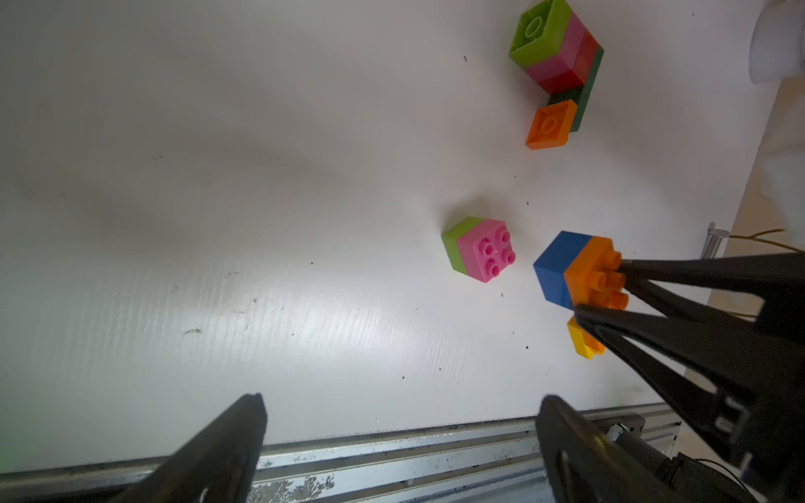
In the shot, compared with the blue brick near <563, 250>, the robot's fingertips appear lower.
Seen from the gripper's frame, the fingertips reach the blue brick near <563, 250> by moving 110 mm to the right, 3 mm up and 105 mm forward.
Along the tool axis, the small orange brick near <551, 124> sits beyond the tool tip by 188 mm.
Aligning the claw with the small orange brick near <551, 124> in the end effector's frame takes 126 mm to the right and 71 mm up.
